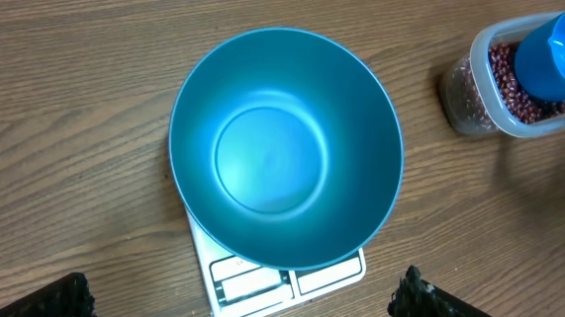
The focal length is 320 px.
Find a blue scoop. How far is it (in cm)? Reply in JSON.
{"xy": [539, 59], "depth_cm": 31.1}
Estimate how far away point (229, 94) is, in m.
0.26
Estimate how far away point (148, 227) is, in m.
0.28
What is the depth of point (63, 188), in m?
0.27
